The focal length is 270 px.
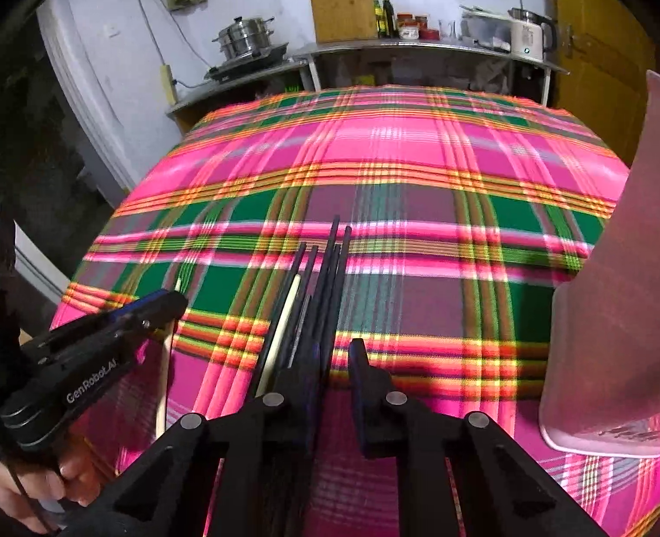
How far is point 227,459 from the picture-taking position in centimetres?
5.1

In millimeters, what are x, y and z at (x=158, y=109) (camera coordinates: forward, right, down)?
(906, -808, -761)

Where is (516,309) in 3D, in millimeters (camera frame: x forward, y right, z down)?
(119, 102, 21)

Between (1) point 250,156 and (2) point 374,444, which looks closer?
(2) point 374,444

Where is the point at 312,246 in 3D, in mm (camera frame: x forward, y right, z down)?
(172, -11, -14)

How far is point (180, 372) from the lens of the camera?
13.7cm

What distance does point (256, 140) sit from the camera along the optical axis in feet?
0.999

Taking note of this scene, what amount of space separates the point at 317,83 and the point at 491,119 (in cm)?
90.7

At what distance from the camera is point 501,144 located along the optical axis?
211 mm

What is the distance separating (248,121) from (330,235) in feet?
1.076

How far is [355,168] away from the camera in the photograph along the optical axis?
0.208 metres

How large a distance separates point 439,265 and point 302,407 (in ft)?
0.359

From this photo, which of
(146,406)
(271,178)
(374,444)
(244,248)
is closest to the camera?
(374,444)

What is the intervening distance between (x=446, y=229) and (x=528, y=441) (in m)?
0.133

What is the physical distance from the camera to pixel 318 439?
0.339 ft

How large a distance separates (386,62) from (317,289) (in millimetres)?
1380

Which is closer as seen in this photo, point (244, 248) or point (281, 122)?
point (244, 248)

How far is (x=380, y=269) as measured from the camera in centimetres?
15.1

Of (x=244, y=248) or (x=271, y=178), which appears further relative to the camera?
(x=271, y=178)

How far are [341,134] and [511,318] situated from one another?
0.230 meters

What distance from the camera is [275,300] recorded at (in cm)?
15.4

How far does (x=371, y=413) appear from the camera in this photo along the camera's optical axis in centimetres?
7.2

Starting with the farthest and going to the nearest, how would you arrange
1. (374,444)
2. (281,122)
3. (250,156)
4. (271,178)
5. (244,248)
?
1. (281,122)
2. (250,156)
3. (271,178)
4. (244,248)
5. (374,444)
